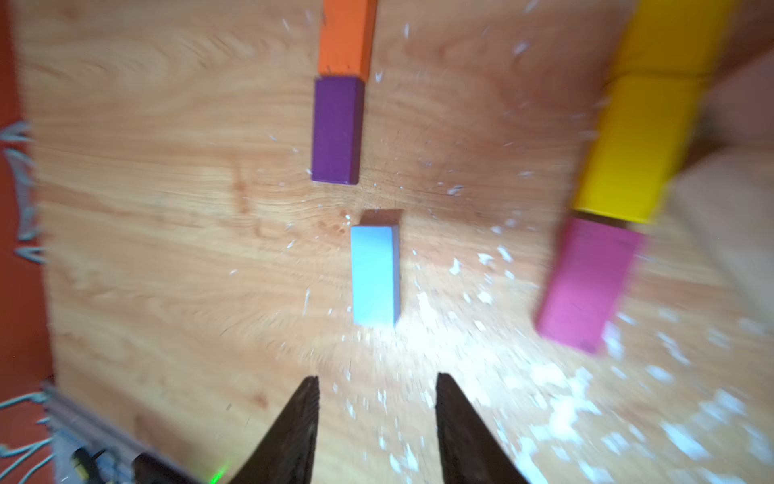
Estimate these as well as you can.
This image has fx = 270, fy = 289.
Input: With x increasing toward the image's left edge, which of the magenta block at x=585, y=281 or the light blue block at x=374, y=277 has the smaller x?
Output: the magenta block
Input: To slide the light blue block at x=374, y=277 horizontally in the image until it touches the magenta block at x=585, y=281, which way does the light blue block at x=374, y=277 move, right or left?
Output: right
